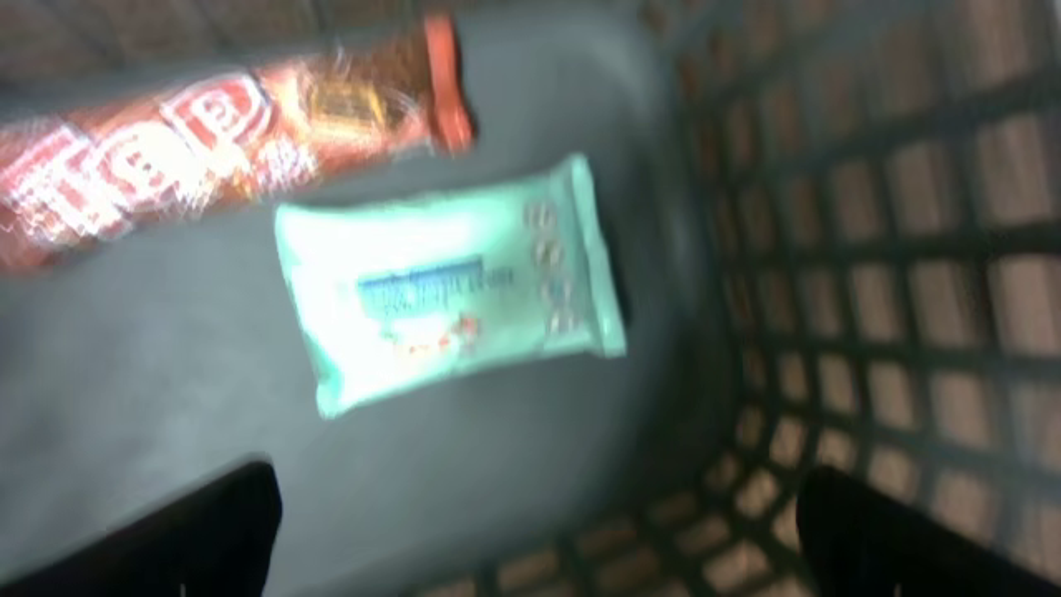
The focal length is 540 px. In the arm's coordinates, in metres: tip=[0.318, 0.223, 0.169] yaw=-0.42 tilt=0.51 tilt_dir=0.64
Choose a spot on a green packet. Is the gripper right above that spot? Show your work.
Green packet: pixel (451, 284)
Going straight down, the gripper lands at: (448, 375)
Offset right in the image ≈ 0.001 m
Offset up in the image ≈ 0.038 m
Image right, in the arm's axes = (cos(yaw), sin(yaw)) = (cos(-0.42), sin(-0.42)) = (0.913, -0.408)
Image up, in the arm's axes = (-sin(yaw), cos(yaw)) = (0.408, 0.913)
Move = offset right · image right + offset up · image up = 0.001 · (0.913, -0.408) + 0.038 · (0.408, 0.913) = (0.016, 0.034) m
Goal = tip + move = (0.318, 0.223) + (0.016, 0.034) = (0.334, 0.257) m
Length of the move = √(0.016² + 0.034²) = 0.038 m
Lined up (within 0.02 m)? 0.038 ≥ 0.02, so no
